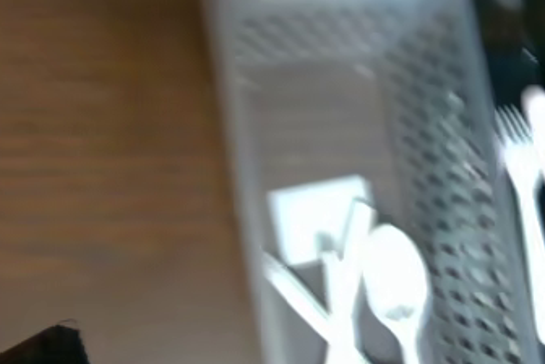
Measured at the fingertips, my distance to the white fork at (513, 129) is 30 centimeters.
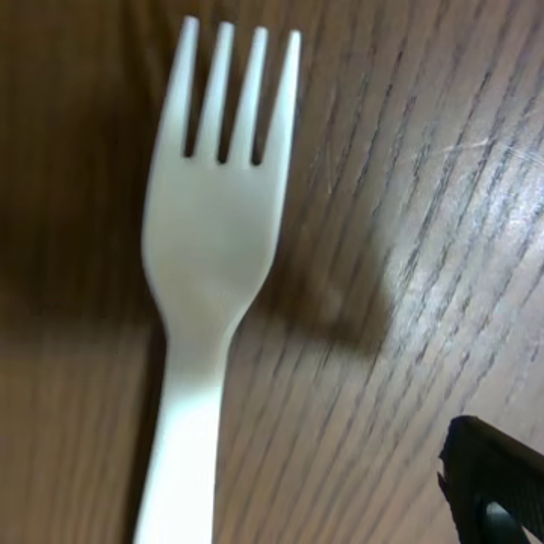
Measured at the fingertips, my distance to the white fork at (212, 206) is 5 centimeters.
